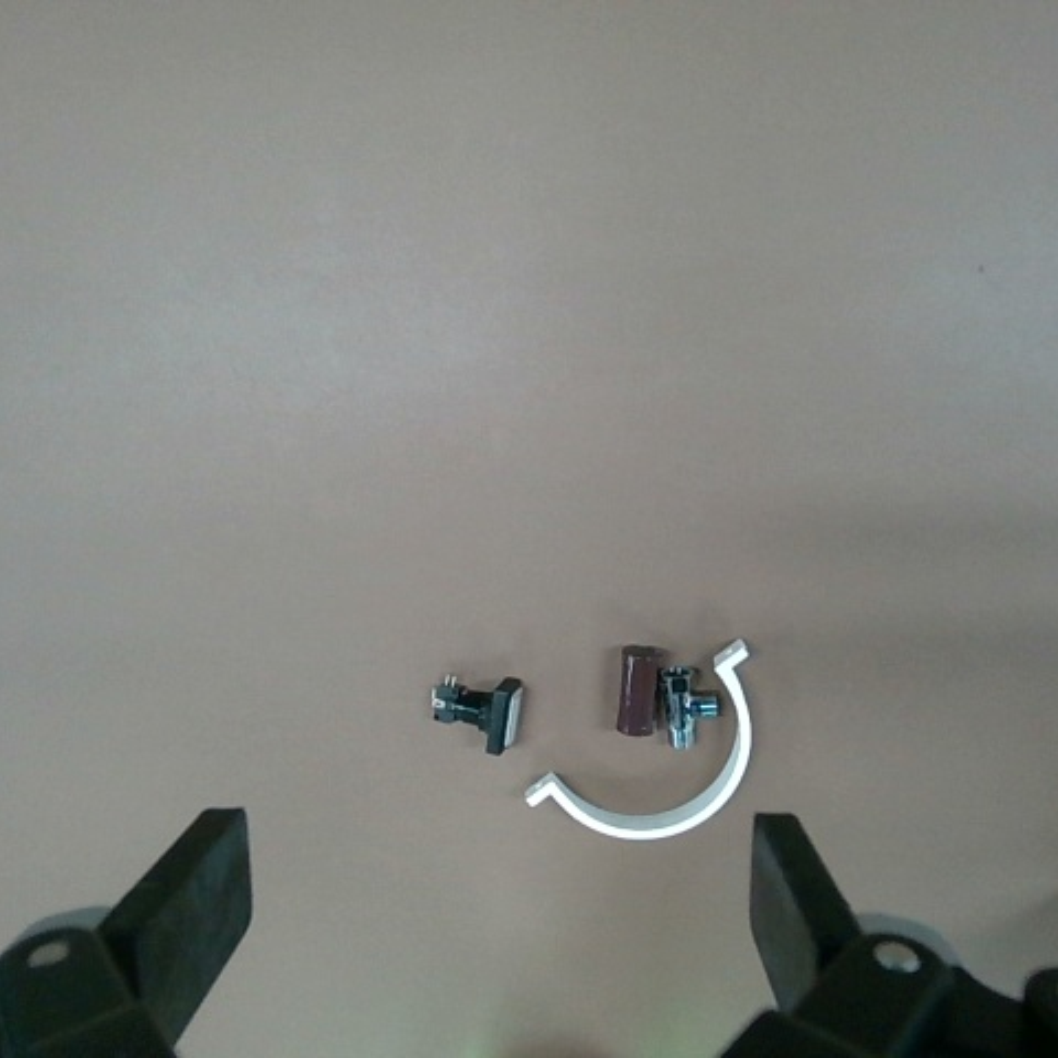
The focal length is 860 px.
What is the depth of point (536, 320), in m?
0.603
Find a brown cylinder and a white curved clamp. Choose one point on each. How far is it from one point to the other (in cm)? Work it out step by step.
Brown cylinder: pixel (642, 662), depth ≈ 61.1 cm
White curved clamp: pixel (631, 827), depth ≈ 63.9 cm
Gap in the image plane ≈ 12.8 cm
Depth gap = 63.9 - 61.1 = 2.8 cm
Total distance = sqrt(gap in the image plane^2 + depth gap^2) = sqrt(12.8^2 + 2.8^2) = 13.1 cm
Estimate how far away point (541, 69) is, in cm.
57.6
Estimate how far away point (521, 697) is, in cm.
64.5
